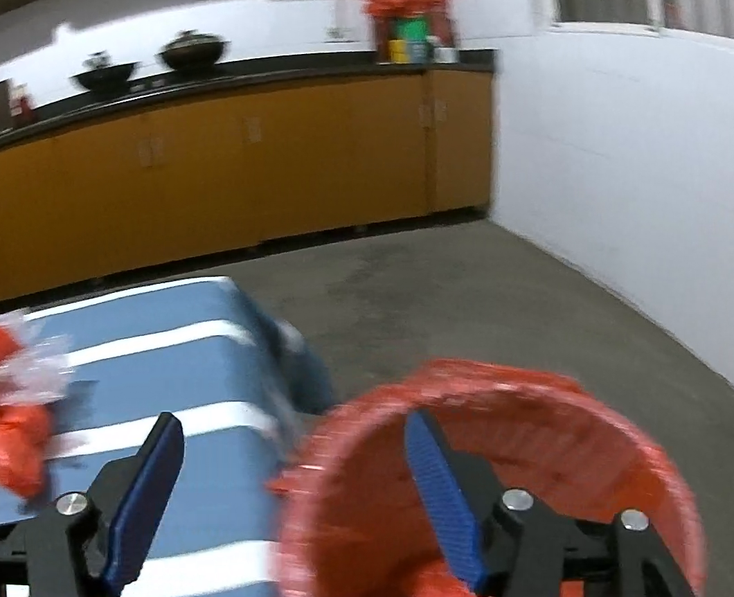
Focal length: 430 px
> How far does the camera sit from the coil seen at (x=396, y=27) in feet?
no coil visible
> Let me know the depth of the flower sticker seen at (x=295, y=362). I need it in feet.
no flower sticker in view
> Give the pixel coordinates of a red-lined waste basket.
(x=539, y=413)
